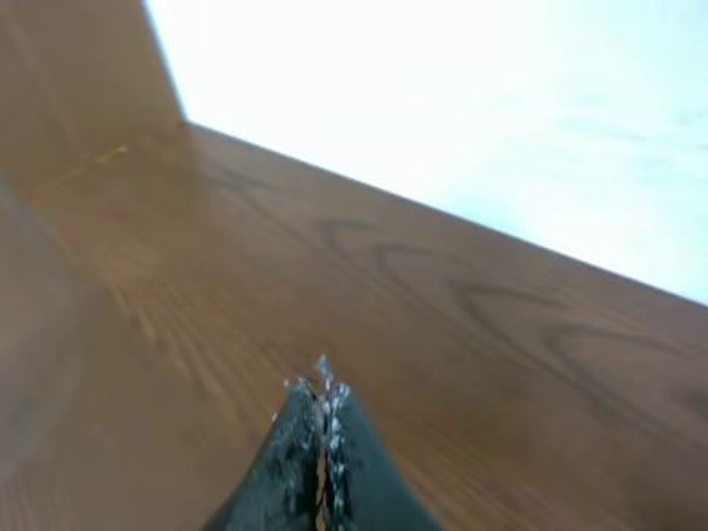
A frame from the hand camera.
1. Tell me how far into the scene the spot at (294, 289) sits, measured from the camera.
52.3cm
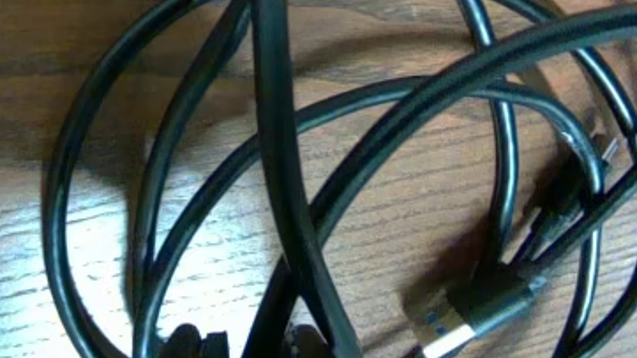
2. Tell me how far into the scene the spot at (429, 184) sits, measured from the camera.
14.8cm
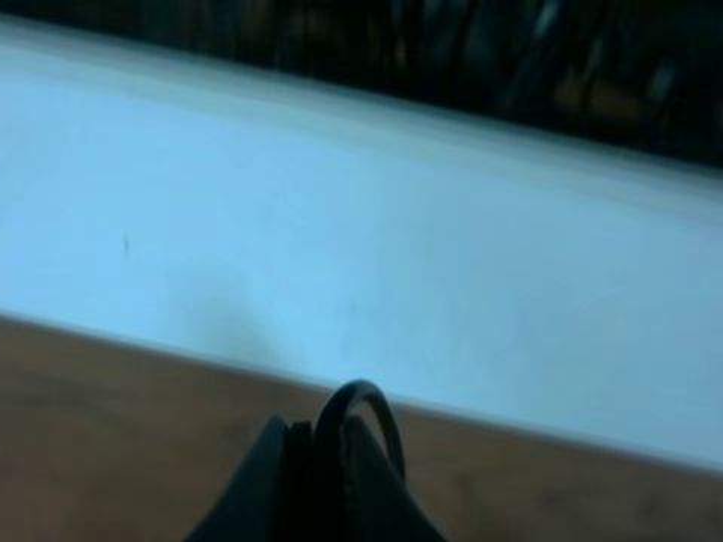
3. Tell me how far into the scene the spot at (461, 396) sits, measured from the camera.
67.3cm
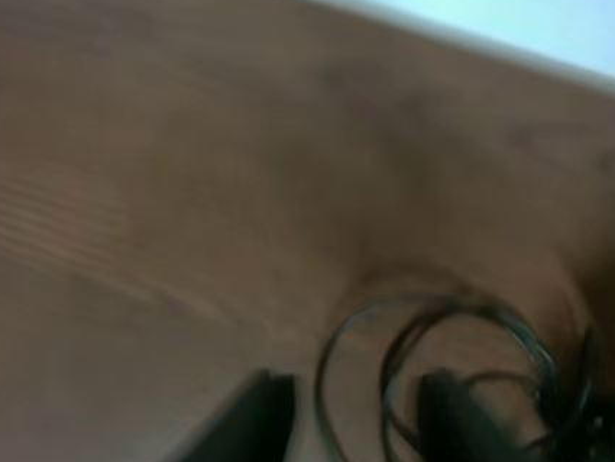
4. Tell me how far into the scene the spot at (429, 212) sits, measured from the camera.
43.0cm
